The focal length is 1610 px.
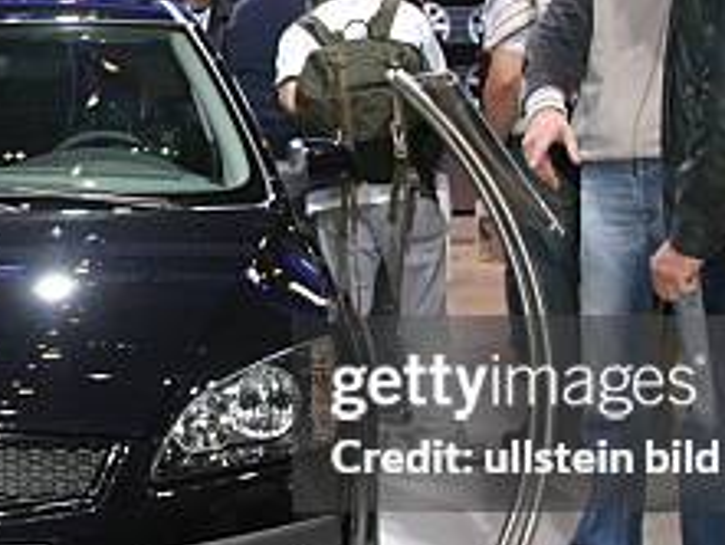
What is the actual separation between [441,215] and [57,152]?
1.75 meters

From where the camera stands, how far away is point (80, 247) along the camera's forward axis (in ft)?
8.47

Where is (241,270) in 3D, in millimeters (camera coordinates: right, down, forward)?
(-193, -2, 2563)

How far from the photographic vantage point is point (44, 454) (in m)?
2.17

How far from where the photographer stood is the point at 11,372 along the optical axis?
2.22m

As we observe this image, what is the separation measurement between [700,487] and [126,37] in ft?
4.77

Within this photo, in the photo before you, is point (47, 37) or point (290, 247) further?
point (47, 37)

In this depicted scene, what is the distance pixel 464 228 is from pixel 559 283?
275 inches

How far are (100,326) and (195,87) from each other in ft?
3.34

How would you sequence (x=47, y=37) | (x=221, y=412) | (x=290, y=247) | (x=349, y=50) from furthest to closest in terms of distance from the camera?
(x=349, y=50) → (x=47, y=37) → (x=290, y=247) → (x=221, y=412)

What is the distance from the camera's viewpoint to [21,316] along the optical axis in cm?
234

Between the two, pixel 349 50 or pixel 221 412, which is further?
pixel 349 50

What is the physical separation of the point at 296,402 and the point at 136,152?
3.08ft

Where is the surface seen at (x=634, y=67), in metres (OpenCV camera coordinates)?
(0.53, -0.40, 3.25)

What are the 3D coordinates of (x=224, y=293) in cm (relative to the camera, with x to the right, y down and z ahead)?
(-21, 3, 248)

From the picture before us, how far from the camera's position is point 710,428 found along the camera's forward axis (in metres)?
3.13

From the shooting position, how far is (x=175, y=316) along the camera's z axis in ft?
7.83

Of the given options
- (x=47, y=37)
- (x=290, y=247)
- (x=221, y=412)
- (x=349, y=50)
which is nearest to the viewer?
(x=221, y=412)

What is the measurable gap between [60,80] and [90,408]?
127 centimetres

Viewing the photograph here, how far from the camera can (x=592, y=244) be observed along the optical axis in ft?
11.1

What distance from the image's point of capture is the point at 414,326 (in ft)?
13.7

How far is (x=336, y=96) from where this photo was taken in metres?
4.16
